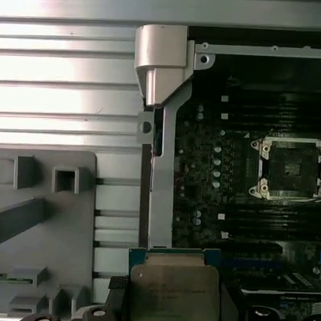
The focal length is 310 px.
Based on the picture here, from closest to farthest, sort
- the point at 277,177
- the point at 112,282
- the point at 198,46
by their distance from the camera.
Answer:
the point at 112,282 < the point at 198,46 < the point at 277,177

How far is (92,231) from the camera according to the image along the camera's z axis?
388 mm

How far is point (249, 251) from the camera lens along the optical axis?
14.60 inches

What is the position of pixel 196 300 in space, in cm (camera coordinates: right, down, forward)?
(1.7, 6.6, 14.7)

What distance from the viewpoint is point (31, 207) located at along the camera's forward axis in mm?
350

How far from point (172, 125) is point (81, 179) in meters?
0.163

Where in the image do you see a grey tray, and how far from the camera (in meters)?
(74, 234), 0.386 meters

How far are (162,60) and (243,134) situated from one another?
0.602ft

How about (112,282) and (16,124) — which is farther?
(16,124)

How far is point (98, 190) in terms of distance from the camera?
1.287ft

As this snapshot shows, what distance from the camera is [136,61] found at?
232 mm

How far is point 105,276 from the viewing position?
1.287 ft

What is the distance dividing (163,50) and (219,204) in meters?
0.210

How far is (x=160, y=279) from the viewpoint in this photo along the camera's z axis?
0.148m

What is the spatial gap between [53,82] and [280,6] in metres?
0.304

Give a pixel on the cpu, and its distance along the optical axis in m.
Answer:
[168,300], 0.148 m

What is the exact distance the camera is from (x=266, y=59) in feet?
0.764

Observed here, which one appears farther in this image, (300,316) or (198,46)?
(300,316)

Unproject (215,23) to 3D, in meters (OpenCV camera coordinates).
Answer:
(0.069, -0.173, 0.396)
